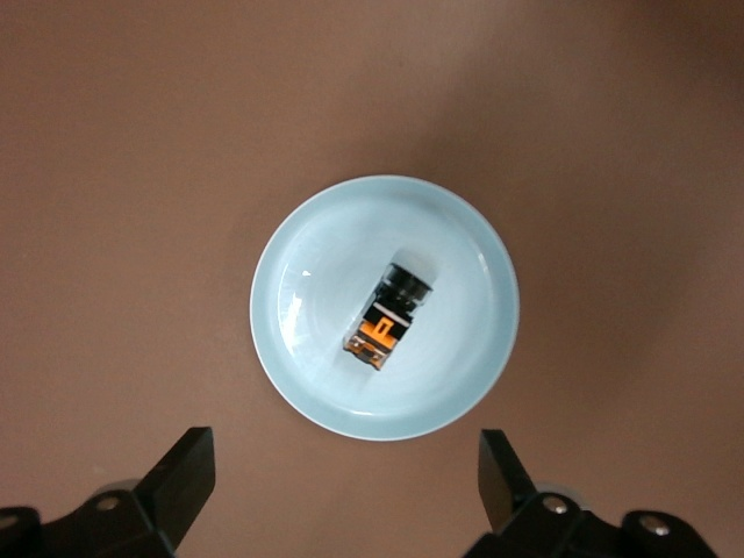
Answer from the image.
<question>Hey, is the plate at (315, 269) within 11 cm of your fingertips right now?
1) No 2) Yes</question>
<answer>1</answer>
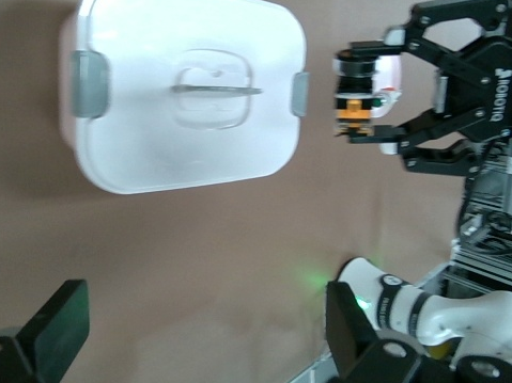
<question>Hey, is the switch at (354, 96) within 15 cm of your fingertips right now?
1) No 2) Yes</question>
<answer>1</answer>
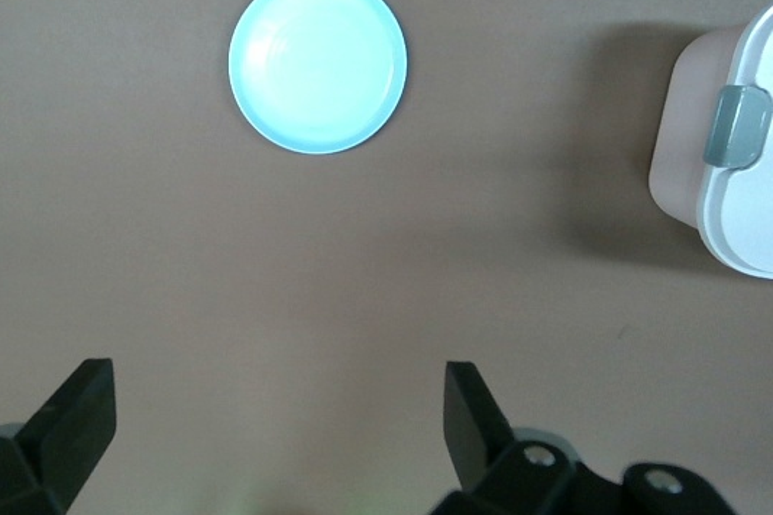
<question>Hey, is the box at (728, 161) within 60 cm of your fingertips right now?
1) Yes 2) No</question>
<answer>1</answer>
